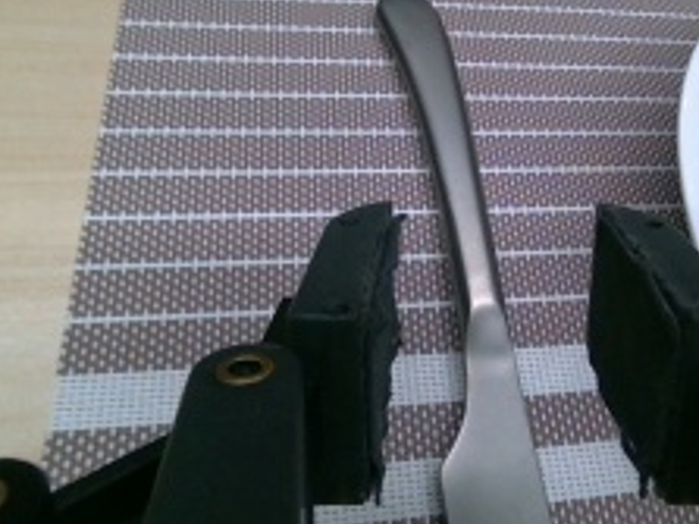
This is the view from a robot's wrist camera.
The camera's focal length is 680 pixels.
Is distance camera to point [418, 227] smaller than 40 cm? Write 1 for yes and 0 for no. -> 1
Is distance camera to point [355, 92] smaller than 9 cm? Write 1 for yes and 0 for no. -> 0
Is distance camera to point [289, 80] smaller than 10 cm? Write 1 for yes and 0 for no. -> 0
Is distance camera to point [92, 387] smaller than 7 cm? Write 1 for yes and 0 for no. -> 0
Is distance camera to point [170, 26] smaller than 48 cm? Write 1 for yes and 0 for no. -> 1
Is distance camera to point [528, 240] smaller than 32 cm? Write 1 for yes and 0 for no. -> 1
